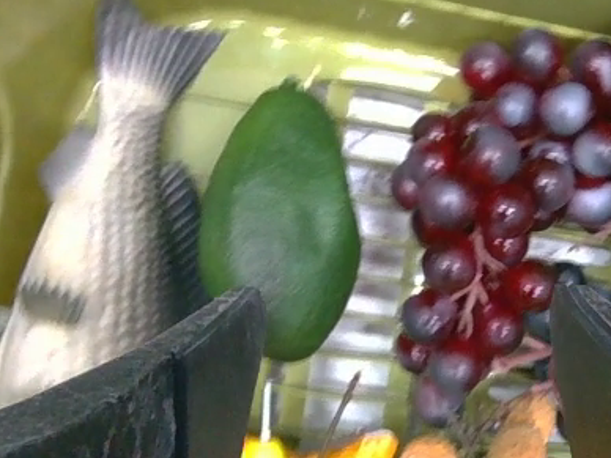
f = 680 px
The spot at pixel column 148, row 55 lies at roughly 27.2 cm from the camera.
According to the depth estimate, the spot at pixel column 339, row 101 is 28.8 cm from the camera.
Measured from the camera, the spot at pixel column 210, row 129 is 28.6 cm away.
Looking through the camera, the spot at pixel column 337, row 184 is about 23.8 cm away.
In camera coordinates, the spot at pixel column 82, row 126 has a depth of 26.6 cm.
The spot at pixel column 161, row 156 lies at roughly 27.6 cm from the camera.
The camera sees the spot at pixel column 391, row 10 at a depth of 26.3 cm.
